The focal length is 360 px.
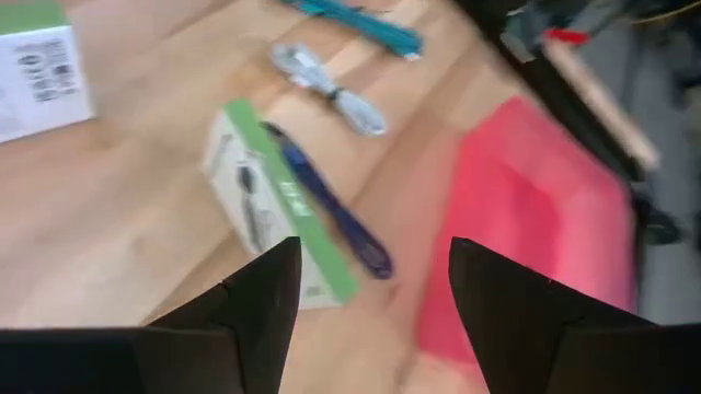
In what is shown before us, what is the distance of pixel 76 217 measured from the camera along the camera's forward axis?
0.202 meters

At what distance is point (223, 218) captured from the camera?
24.1 cm

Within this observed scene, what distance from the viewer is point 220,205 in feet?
0.799

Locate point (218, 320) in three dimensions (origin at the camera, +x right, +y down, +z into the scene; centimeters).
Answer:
(-2.2, 2.1, 6.1)

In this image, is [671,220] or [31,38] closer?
[31,38]

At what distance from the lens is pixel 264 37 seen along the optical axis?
30.3cm

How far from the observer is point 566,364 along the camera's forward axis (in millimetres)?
59

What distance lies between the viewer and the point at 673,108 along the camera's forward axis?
3238 millimetres

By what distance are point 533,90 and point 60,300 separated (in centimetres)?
54.3

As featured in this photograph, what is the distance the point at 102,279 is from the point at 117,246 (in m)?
0.020

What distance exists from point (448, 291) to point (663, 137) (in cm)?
363.3

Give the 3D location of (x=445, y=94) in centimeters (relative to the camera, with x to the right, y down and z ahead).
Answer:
(10.7, -11.5, 39.9)

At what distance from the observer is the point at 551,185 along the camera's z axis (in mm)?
426

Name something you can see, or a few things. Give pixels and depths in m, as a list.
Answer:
- pink bin (538, 208): 0.420 m
- box (274, 203): 0.179 m

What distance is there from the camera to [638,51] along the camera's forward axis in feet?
10.639

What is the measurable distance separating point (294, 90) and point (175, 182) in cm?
12.5

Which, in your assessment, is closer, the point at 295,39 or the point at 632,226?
the point at 295,39

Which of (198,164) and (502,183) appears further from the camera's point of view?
(502,183)
